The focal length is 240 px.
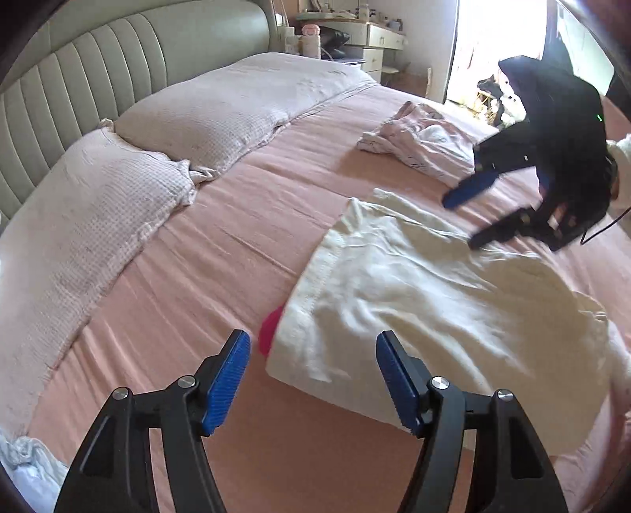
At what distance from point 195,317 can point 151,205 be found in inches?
6.17

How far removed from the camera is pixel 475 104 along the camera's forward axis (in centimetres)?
187.7

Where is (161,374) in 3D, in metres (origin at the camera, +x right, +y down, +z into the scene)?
(-0.137, 0.094, 0.172)

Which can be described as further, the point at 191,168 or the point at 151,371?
the point at 191,168

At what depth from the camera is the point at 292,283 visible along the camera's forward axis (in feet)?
0.736

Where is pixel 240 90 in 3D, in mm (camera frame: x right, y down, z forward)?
(-161, -391, 408)

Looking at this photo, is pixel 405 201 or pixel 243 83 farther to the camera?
pixel 243 83

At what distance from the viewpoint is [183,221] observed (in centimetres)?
26.9

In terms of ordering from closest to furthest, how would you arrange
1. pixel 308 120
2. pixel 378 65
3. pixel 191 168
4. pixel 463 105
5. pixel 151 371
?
pixel 151 371 < pixel 191 168 < pixel 308 120 < pixel 378 65 < pixel 463 105

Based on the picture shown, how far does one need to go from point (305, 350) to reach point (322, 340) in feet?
0.044

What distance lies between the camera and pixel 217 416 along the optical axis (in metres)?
0.068

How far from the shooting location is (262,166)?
33.2 cm

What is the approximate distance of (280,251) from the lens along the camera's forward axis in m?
0.245

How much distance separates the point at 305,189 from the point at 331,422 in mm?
261

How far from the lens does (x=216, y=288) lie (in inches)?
8.70

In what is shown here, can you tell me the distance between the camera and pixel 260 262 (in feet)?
0.779

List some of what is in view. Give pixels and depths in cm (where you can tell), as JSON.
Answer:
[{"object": "cream garment", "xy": [414, 299], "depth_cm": 17.8}, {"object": "pale blue cloth", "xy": [28, 465]}, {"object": "pale pink printed garment", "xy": [417, 142], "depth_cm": 32.5}, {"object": "padded headboard", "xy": [118, 71]}, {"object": "bed", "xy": [245, 220], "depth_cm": 26.9}]

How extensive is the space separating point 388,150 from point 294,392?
1.140 ft
